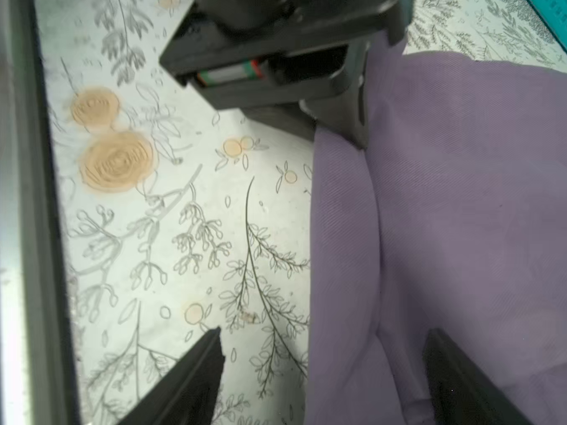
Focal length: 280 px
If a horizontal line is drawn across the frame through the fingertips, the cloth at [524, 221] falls above it.
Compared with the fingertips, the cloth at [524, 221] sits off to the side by 12.6 centimetres right.
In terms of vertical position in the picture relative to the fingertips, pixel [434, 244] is further up.
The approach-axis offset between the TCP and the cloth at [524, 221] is 8.8 centimetres.
